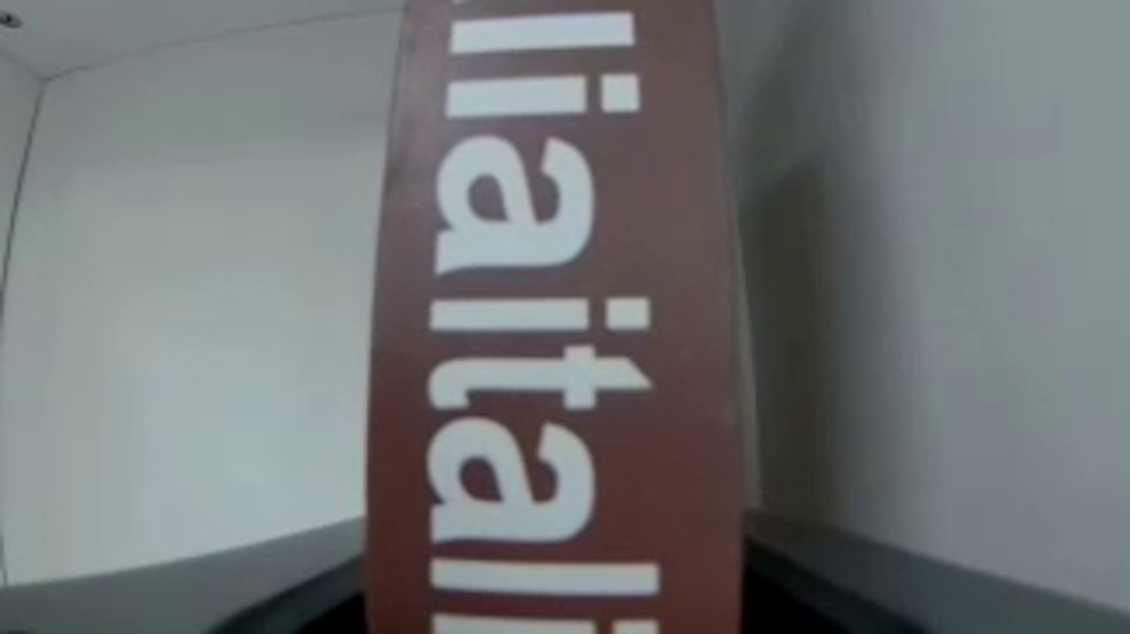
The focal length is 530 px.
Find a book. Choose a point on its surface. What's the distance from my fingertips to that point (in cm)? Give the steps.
Where the fingertips would meet: at (534, 502), depth ≈ 10.7 cm
Book: at (554, 281), depth ≈ 6.3 cm
Ahead = object depth - fingertip depth = 6.3 - 10.7 = -4.4 cm
Right of the fingertips ≈ 0.6 cm
Down from the fingertips ≈ -5.0 cm
Straight-line distance = √(ahead² + right² + down²) = √((-4.4)² + 0.6² + (-5.0)²) = 6.7 cm
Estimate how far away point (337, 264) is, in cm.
20.1
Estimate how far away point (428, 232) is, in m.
0.066
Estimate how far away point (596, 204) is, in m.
0.064
